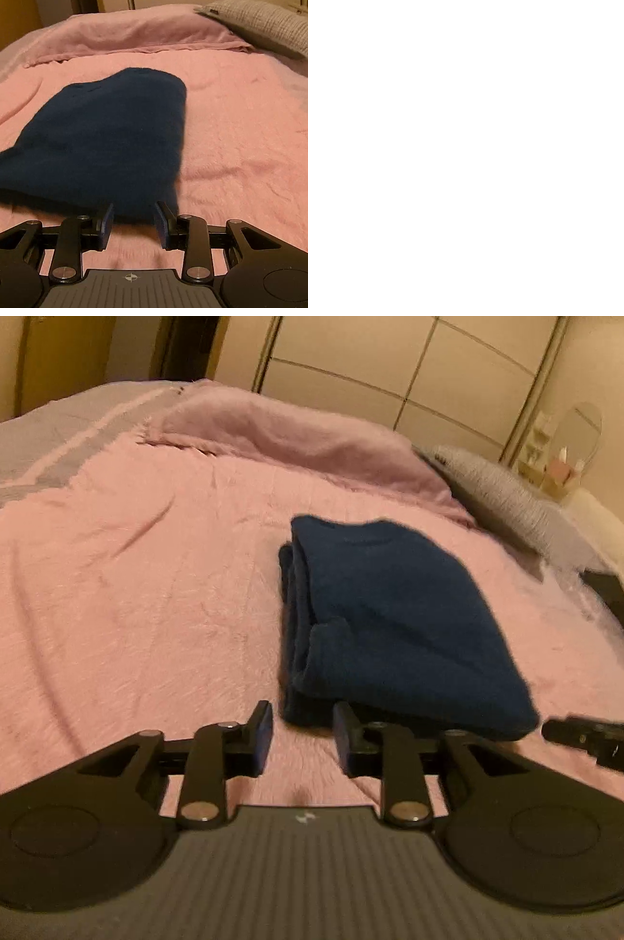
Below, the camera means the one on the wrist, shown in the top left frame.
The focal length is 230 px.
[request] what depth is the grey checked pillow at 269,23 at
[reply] 53.4 cm
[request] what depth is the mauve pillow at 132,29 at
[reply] 65.7 cm
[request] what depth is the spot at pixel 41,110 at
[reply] 32.1 cm
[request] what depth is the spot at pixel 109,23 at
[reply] 67.3 cm
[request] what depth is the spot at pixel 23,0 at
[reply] 156.2 cm
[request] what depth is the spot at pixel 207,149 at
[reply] 30.9 cm
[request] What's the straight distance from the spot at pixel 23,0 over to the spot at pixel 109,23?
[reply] 175.2 cm
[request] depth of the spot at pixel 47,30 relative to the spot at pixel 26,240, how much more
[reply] 92.4 cm
